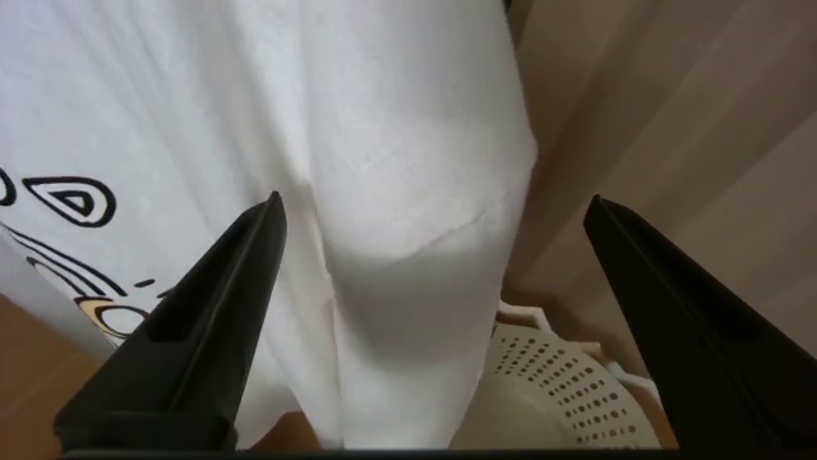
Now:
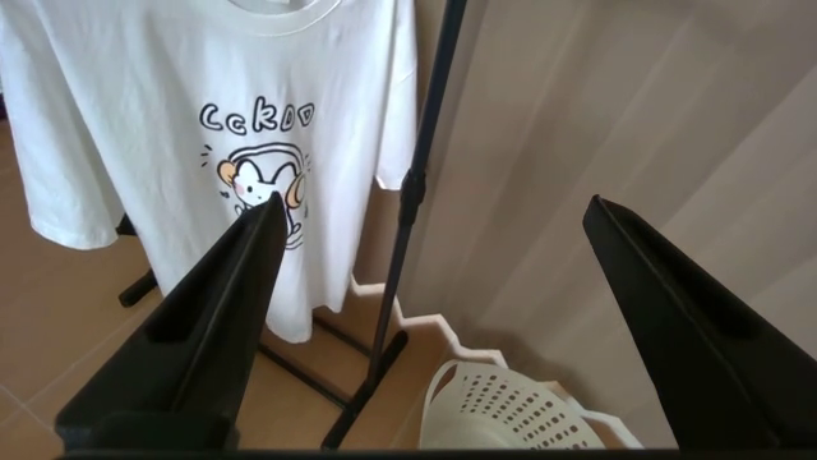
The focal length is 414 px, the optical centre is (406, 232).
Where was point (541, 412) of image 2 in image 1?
[580, 377]
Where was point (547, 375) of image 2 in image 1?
[587, 336]
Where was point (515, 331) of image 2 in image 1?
[555, 294]
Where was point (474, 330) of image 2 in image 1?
[514, 290]
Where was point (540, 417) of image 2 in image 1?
[578, 382]
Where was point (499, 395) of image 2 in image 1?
[537, 358]
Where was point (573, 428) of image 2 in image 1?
[613, 396]
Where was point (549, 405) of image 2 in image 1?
[589, 371]
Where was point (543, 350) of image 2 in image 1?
[583, 315]
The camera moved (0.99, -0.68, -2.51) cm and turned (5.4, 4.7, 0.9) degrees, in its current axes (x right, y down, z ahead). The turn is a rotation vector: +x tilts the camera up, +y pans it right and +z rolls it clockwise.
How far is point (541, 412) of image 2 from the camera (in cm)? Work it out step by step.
Match in image 1: (580, 377)
Lens distortion: small
With the camera's turn undone = (580, 377) rotated by (-5.4, -4.7, -0.9) degrees = (549, 415)
Disparity in x = 549 − 541 = 8 px, too small to triangulate
Estimated depth ≈ 96.6 cm
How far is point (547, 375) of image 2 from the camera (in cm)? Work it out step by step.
Match in image 1: (587, 336)
Lens distortion: small
With the camera's turn undone = (587, 336) rotated by (-5.4, -4.7, -0.9) degrees = (554, 372)
Disparity in x = 554 − 547 = 7 px, too small to triangulate
Estimated depth ≈ 117.1 cm
